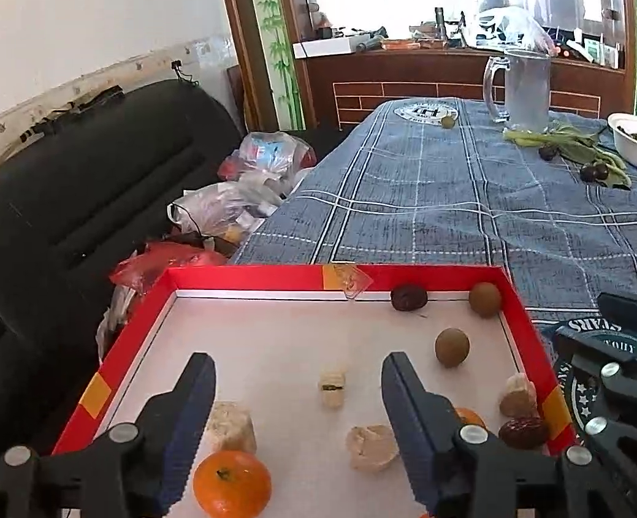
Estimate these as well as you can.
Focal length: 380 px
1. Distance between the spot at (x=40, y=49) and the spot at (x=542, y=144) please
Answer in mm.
1273 mm.
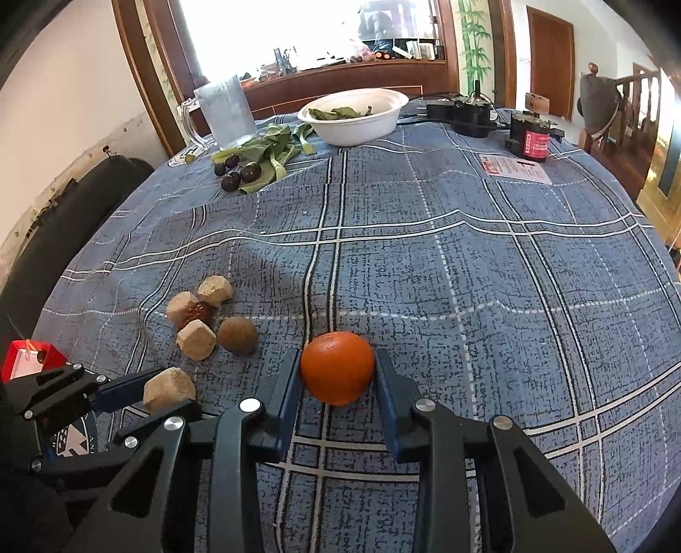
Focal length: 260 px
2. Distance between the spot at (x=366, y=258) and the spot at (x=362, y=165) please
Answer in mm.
138 mm.
